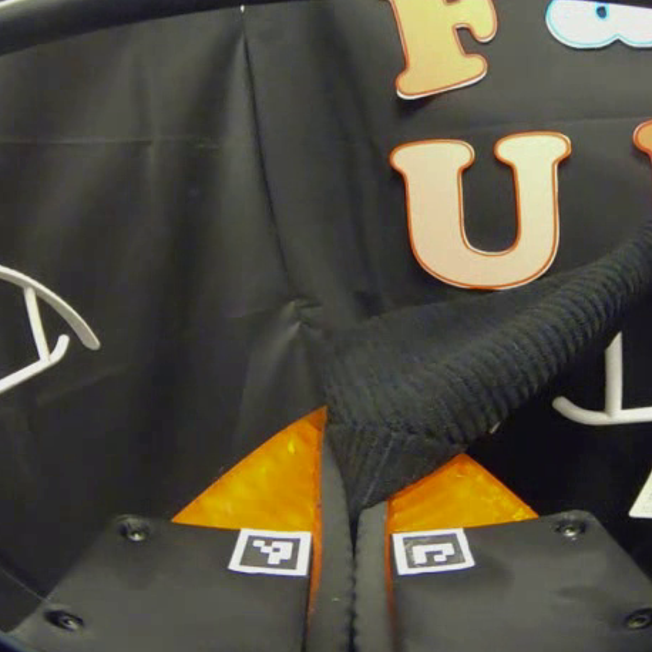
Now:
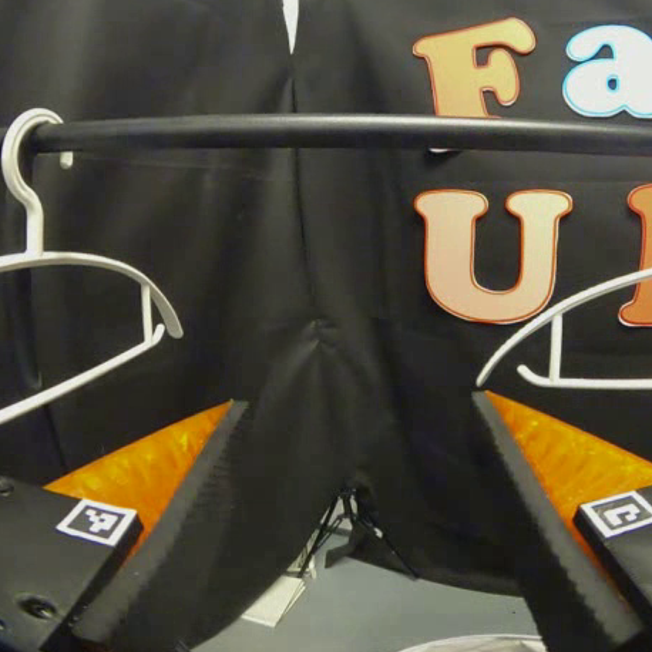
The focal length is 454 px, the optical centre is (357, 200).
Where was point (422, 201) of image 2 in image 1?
[398, 156]
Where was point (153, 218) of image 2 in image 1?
[90, 203]
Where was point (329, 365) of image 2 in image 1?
[315, 350]
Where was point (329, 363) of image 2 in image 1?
[315, 348]
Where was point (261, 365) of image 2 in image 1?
[238, 356]
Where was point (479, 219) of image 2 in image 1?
[465, 171]
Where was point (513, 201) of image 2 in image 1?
[502, 147]
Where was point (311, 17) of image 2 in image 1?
out of view
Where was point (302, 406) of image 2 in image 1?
[291, 397]
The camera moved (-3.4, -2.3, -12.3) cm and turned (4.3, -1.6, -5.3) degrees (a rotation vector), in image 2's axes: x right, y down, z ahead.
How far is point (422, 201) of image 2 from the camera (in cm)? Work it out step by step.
Match in image 1: (398, 156)
Lens distortion: small
With the camera's turn undone = (398, 156) rotated by (-4.3, 1.6, 5.3) degrees = (413, 195)
Parallax in x = 413 - 422 = -9 px, too small to triangulate
Estimated depth: about 101.6 cm
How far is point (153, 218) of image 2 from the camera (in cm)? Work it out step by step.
Match in image 1: (90, 203)
Lens distortion: too large to triangulate
Estimated depth: about 74.4 cm
